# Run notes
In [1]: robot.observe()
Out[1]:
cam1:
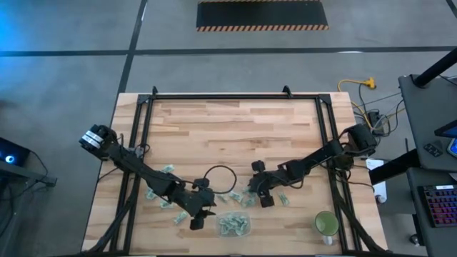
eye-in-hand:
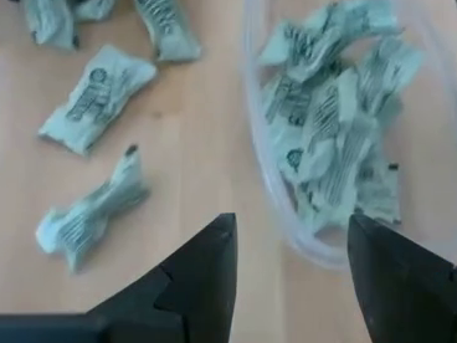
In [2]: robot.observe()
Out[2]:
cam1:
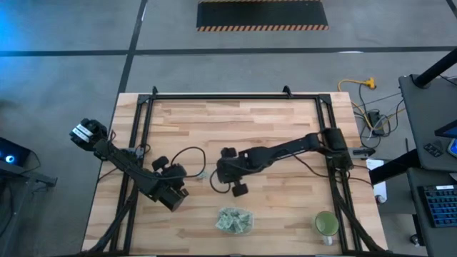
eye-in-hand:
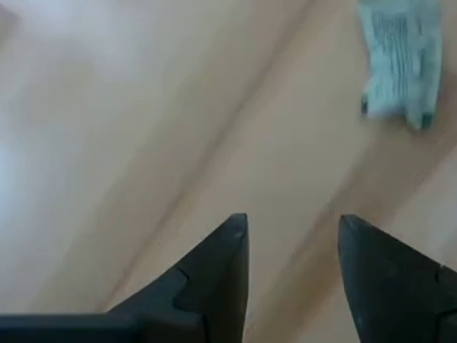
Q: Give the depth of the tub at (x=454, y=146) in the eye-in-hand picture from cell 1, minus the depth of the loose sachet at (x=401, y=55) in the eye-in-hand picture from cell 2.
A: 75 millimetres
